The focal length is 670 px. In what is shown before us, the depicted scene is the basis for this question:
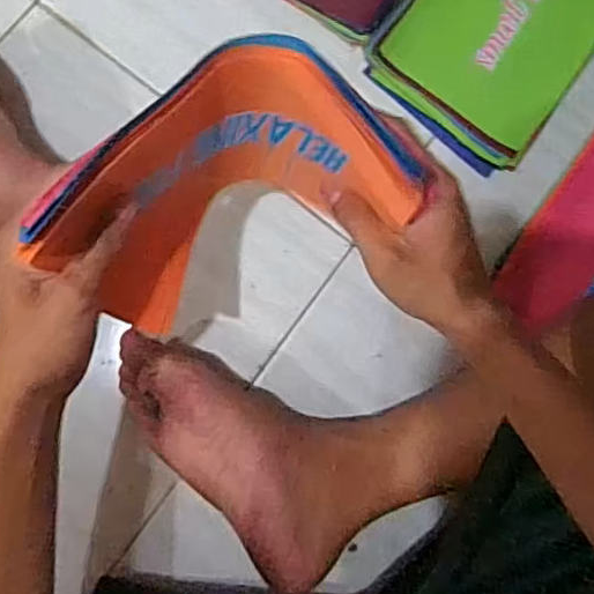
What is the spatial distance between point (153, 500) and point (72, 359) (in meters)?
0.265

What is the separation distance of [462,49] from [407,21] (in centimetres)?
5.9

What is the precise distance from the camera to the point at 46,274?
1.279ft

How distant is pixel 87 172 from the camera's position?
0.336m

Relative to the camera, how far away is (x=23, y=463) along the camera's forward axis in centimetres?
40.5

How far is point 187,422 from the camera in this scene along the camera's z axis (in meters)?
0.573

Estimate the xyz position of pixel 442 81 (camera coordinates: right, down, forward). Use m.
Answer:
(0.134, -0.200, 0.593)

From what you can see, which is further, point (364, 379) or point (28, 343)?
point (364, 379)

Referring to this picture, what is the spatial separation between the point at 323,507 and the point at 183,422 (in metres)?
0.128

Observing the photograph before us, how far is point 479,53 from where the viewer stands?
1.959ft

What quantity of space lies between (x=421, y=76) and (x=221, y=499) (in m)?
0.396

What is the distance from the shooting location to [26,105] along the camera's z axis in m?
0.632

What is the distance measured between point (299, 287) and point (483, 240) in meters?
0.174

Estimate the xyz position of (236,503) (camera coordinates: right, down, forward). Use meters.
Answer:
(-0.047, 0.152, 0.563)

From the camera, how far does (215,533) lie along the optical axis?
0.629 m

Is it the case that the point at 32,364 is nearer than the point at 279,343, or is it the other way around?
the point at 32,364

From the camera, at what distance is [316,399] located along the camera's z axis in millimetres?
632

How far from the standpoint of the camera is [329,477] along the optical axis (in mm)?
575

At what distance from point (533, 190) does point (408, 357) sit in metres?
0.195

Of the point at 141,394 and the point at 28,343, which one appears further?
the point at 141,394

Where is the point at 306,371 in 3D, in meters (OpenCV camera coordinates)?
(0.009, 0.061, 0.633)
